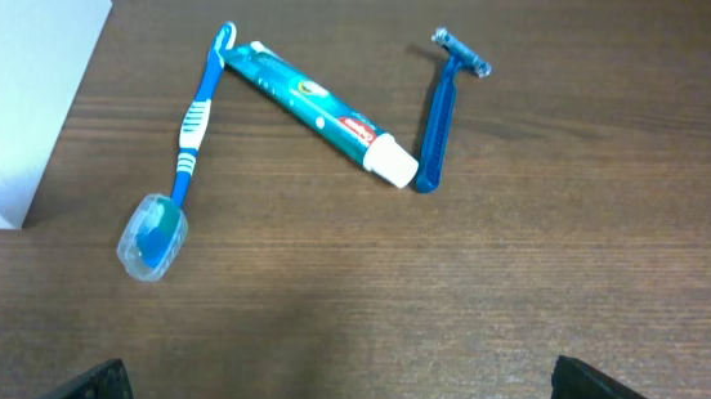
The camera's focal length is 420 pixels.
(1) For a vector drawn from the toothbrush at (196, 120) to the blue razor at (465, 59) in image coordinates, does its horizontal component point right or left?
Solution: right
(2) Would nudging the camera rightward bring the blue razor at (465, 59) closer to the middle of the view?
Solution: yes
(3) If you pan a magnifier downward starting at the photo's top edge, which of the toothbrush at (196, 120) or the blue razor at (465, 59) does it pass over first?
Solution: the blue razor
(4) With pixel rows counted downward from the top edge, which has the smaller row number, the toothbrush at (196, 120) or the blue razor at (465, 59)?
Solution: the blue razor
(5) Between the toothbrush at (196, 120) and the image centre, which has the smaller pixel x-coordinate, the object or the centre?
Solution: the object
